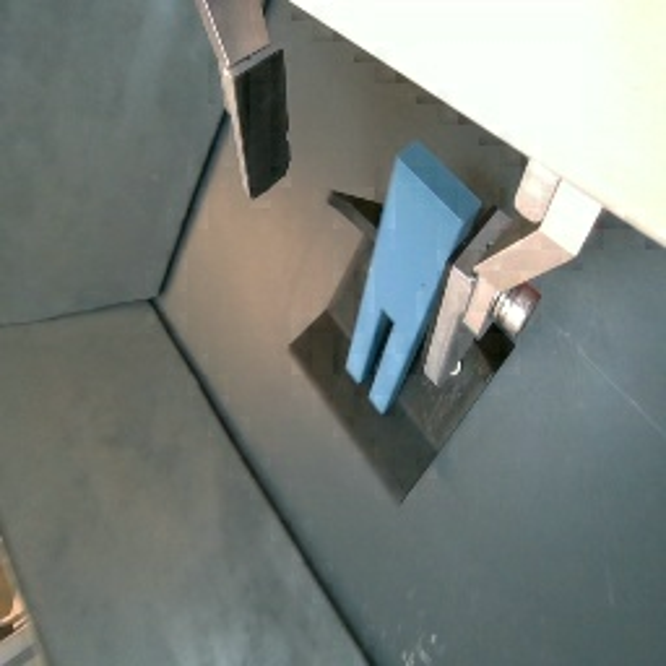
As for the surface at (81,630) and the surface at (404,284), the farther away is the surface at (81,630).
From the viewpoint of this photo, the surface at (409,615) is 322 mm away.
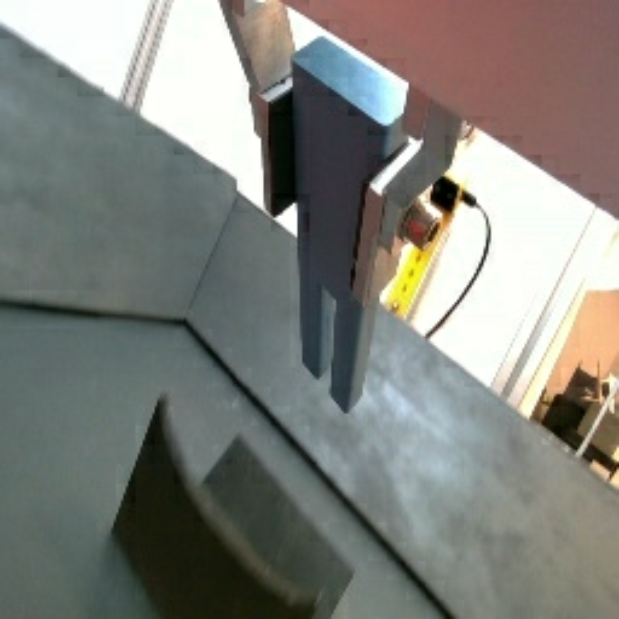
As for the surface at (537,383) and the surface at (303,579), the farther away is the surface at (537,383).
From the viewpoint of this photo, the surface at (472,591) is 352 mm away.
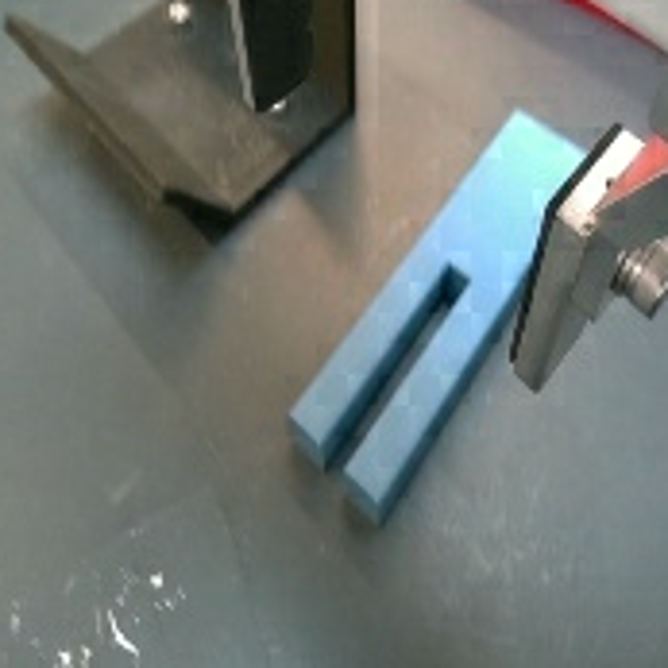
As for the surface at (260,156) and the surface at (554,245), the farther away is the surface at (260,156).
From the viewpoint of this photo, the surface at (164,83) is 296 mm away.
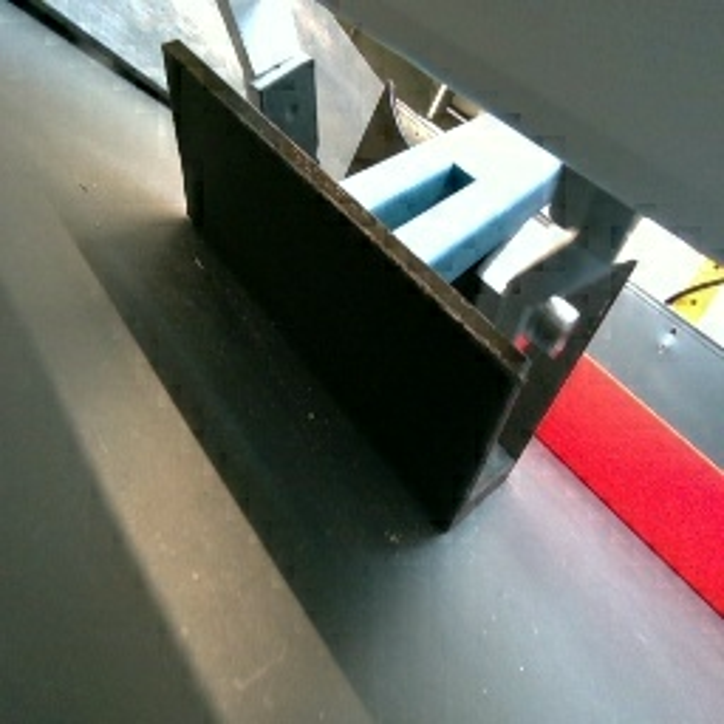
As for the surface at (482,403) and the surface at (448,168), the farther away is the surface at (448,168).
From the viewpoint of this photo, the surface at (442,343) is 85 mm away.
